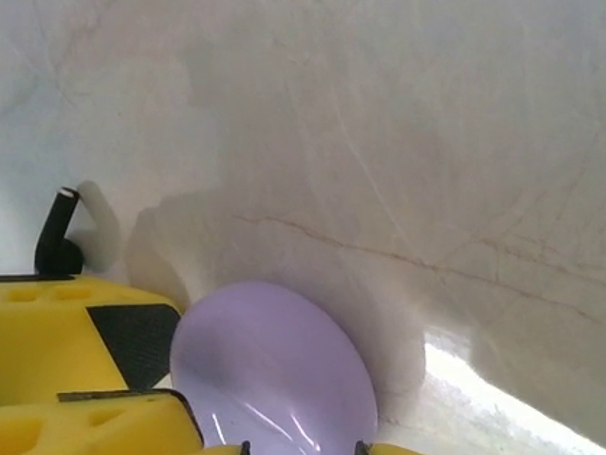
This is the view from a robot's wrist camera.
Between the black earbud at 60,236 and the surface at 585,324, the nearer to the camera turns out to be the surface at 585,324.
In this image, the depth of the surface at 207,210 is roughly 13.1 cm.
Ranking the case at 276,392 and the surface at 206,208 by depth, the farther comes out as the surface at 206,208.
